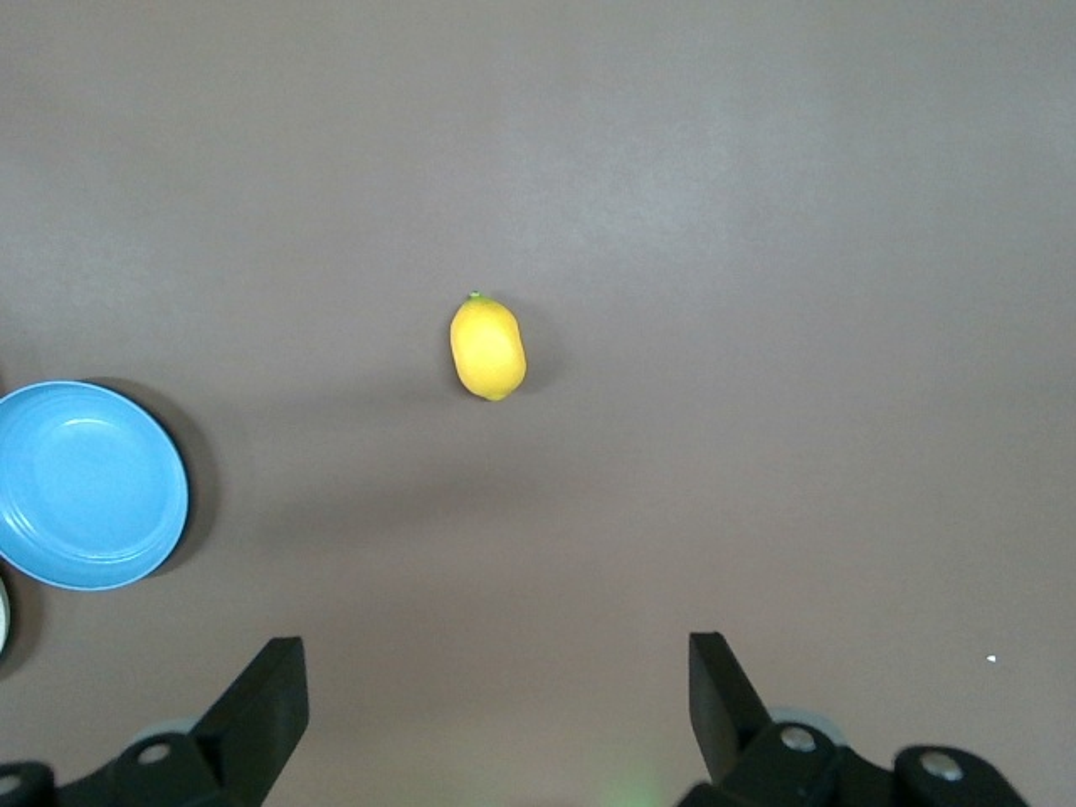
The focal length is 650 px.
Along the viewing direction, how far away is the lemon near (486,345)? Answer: ~53.4cm
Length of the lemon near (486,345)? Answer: ~9.5cm
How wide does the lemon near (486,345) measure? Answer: ~6.1cm
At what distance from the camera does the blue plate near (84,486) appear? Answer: ~59.9cm
